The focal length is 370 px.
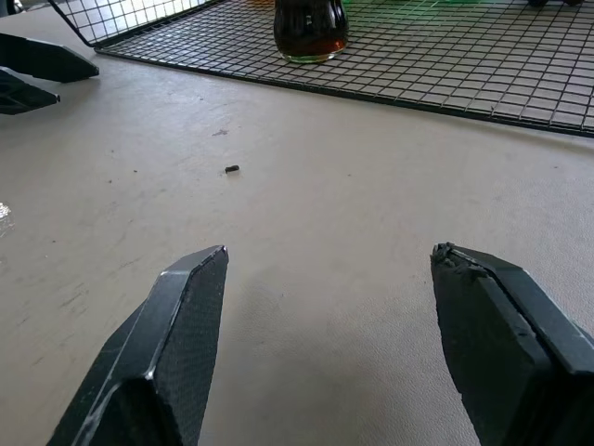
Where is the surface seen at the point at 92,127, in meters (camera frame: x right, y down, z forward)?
(-0.137, -0.065, 0.248)

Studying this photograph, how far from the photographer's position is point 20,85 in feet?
0.881

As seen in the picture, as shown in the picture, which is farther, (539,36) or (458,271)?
(539,36)

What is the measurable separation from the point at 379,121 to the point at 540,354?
16.6cm

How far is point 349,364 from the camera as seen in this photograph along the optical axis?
0.106 metres

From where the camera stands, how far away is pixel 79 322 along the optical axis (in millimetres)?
130

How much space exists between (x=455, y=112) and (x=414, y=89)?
0.120 ft

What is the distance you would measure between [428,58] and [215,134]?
0.157m

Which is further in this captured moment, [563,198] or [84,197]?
[84,197]

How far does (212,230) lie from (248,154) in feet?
0.191

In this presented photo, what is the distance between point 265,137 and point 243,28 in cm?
21.8

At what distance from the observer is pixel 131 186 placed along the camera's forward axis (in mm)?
191

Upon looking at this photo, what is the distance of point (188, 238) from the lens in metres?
0.155

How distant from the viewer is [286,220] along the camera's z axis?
0.155 m

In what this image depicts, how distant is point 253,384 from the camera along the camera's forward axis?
0.341 ft

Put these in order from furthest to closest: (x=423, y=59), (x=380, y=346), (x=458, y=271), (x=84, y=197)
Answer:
1. (x=423, y=59)
2. (x=84, y=197)
3. (x=380, y=346)
4. (x=458, y=271)

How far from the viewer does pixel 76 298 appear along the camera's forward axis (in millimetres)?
138

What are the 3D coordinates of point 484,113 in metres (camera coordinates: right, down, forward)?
(0.101, -0.057, 0.189)

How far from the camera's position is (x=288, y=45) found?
0.256 metres

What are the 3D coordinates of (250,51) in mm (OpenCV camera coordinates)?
(-36, -145, 310)

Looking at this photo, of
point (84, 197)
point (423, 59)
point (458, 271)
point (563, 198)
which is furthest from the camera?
point (423, 59)

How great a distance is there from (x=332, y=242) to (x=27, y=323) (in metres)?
0.117

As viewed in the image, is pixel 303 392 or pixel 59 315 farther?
pixel 59 315
